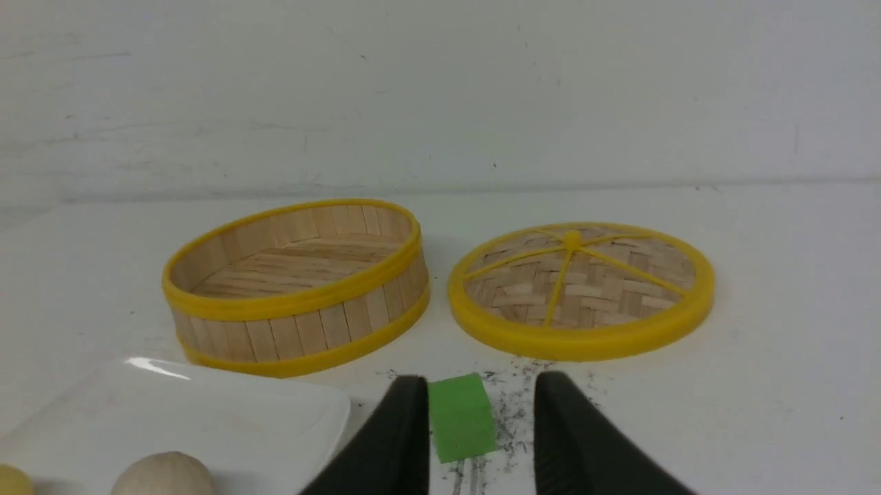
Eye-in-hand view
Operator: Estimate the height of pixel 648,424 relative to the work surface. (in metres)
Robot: ~0.000 m.
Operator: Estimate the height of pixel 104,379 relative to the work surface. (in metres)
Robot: ~0.019 m.
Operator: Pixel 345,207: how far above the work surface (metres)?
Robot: ~0.060 m.
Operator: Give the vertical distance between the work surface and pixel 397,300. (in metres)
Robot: ~0.031 m.
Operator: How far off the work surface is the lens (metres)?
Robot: ~0.263 m.
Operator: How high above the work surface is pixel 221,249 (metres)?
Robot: ~0.049 m.
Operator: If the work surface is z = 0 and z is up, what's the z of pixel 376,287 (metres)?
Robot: ~0.053 m.
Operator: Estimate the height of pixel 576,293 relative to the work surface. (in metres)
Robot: ~0.027 m.
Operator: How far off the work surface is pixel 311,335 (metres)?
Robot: ~0.033 m.
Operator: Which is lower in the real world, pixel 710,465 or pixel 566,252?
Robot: Pixel 710,465.
